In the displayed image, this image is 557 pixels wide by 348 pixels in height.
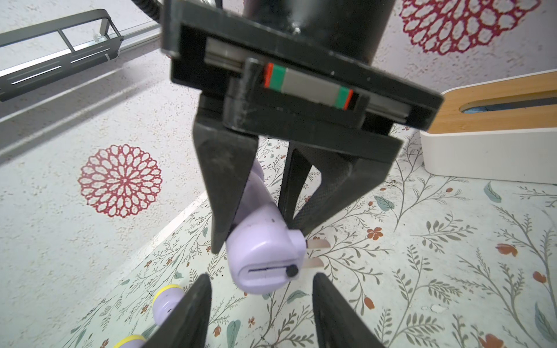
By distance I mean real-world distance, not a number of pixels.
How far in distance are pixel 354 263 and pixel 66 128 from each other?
58.3 cm

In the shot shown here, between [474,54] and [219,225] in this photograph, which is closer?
[219,225]

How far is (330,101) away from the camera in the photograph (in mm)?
63

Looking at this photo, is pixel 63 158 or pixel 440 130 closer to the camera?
pixel 440 130

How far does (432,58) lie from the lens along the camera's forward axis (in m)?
0.35

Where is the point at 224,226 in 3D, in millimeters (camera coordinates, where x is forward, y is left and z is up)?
(91, 19, -24)

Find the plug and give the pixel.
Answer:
(315,244)

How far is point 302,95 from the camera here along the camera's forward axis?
0.06m

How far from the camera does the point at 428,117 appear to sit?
0.246 ft

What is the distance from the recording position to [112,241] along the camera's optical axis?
46.7 centimetres

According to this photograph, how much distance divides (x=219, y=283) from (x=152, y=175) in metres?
0.34

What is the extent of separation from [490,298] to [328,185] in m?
0.18

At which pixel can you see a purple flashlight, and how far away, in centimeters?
(262, 255), 8.7 centimeters

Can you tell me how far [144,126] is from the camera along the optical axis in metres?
0.50

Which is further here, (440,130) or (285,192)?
(440,130)

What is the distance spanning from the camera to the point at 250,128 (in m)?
0.06

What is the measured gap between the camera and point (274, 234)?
90 mm

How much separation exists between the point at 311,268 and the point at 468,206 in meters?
0.18

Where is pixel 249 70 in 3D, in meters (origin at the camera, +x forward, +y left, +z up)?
(0.054, 0.005, 0.027)
